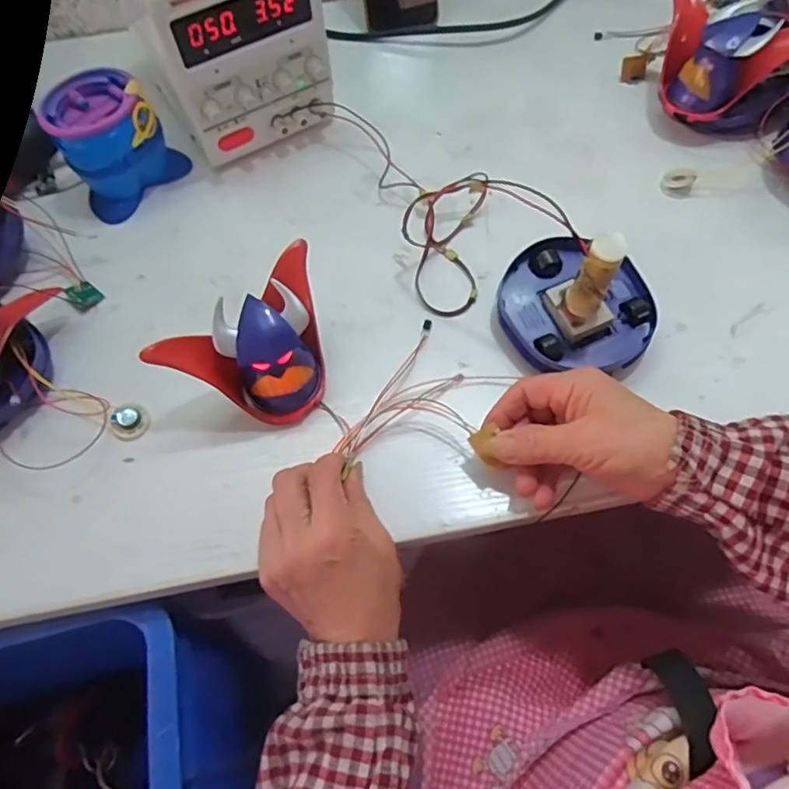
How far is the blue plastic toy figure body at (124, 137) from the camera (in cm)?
49.6
